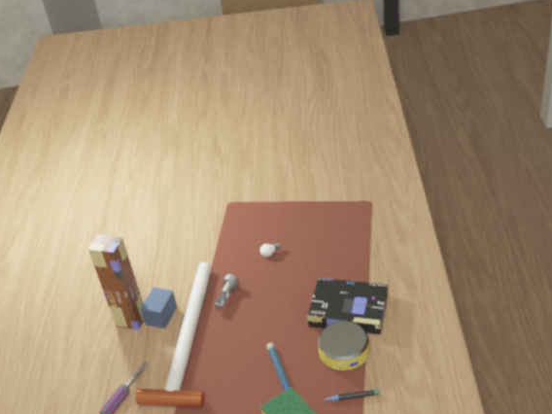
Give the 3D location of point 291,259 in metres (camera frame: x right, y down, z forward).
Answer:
(0.029, 0.103, 1.542)

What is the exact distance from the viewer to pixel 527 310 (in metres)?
2.330

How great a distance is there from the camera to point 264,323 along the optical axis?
1.426 meters

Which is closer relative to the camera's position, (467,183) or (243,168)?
(243,168)

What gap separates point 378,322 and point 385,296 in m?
0.060

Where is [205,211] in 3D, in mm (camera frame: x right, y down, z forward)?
(-149, 9, 1683)

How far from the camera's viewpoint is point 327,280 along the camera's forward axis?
145.0 cm

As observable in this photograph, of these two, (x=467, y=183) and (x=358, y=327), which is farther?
(x=467, y=183)

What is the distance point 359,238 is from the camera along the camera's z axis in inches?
61.71

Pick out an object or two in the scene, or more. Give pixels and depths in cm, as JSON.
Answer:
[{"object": "block", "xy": [158, 307], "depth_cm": 142.2}, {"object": "screwdriver", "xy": [119, 396], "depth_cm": 131.4}, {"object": "hammer", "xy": [182, 355], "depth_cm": 135.8}, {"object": "bolt", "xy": [228, 287], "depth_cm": 147.3}]

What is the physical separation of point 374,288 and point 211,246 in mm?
358

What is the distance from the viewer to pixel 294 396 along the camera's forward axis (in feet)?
4.128

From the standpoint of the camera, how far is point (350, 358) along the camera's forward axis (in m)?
1.305

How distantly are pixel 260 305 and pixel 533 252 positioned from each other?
1.339 meters

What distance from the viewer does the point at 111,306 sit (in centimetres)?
142.1

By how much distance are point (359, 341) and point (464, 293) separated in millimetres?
1164

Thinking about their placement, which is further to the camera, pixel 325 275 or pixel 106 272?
pixel 325 275

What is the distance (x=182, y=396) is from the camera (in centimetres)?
129.1
